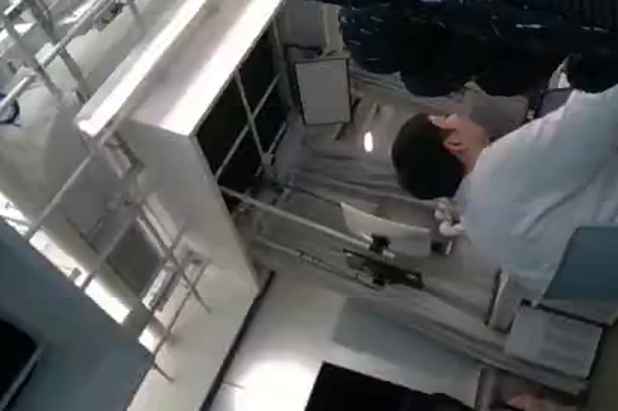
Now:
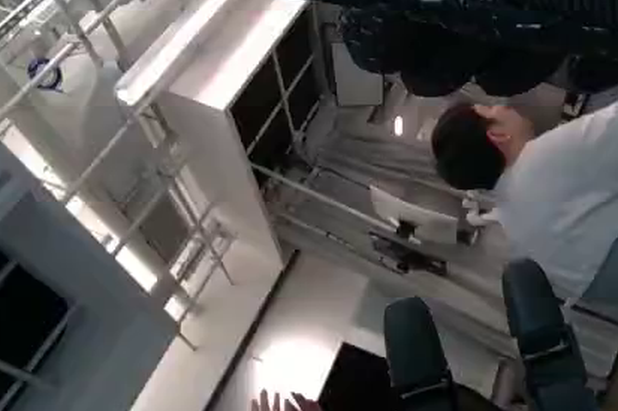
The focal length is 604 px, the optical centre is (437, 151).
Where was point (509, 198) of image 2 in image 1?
[469, 203]
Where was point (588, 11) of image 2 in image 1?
on the gripper
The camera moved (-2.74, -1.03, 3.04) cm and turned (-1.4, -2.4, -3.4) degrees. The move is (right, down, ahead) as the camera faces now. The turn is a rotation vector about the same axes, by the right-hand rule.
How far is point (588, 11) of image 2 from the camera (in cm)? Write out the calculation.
Same point in image 1: it moves with the camera, so can't triangulate
Depth by eye ≈ 6.6 cm
